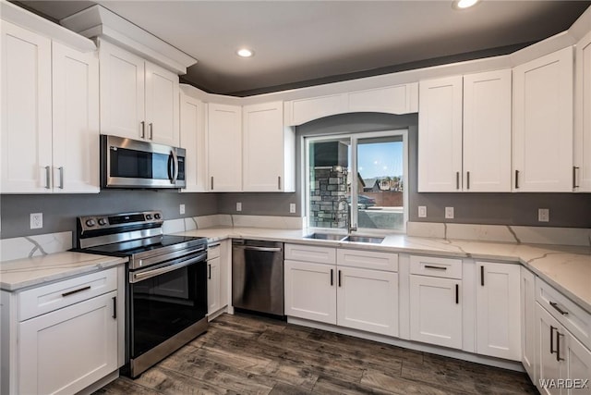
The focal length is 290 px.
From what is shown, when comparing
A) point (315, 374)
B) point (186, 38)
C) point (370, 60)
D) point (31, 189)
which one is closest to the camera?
point (31, 189)

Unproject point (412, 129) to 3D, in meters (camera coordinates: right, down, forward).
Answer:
(1.22, -0.70, 3.02)

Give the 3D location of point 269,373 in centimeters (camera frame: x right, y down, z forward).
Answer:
(-20, 133, 219)

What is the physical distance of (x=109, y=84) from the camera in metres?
2.29

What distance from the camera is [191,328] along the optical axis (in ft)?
8.61

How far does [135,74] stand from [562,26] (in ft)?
11.8

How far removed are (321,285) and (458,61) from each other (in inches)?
102

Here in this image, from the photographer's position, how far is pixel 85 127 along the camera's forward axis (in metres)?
2.14

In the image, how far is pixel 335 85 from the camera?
9.98ft

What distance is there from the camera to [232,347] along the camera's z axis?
256 centimetres

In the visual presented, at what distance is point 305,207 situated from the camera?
3658mm

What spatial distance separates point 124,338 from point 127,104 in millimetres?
1832

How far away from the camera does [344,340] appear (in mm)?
2672

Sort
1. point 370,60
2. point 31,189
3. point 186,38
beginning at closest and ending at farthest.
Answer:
point 31,189 → point 186,38 → point 370,60

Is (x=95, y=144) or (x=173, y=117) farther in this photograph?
(x=173, y=117)

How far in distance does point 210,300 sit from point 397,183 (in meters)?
2.33

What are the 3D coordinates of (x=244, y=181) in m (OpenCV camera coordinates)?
(-0.61, -0.19, 3.48)

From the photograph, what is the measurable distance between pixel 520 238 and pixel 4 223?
158 inches

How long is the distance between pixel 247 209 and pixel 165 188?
51.3 inches

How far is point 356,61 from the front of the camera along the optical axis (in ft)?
10.0

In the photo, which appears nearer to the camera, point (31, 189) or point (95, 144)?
point (31, 189)

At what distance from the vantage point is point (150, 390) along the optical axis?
2.00 m
